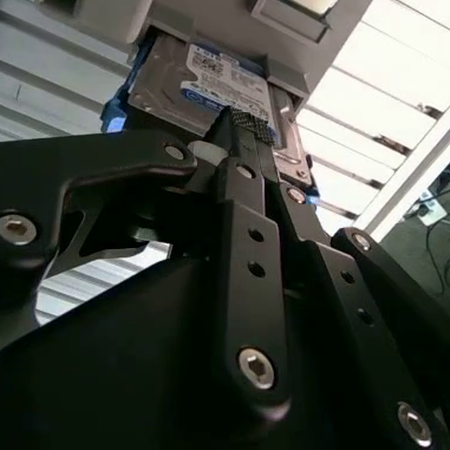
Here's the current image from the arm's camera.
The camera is 356mm above the tabletop.
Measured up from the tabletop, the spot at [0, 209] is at 300mm.
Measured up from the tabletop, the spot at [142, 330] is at 311mm.
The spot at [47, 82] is 0mm above the tabletop.
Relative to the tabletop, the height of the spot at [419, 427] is 320mm.
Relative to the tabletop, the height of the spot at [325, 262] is 285mm.
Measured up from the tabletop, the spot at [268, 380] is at 318mm.
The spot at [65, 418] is 328mm above the tabletop.
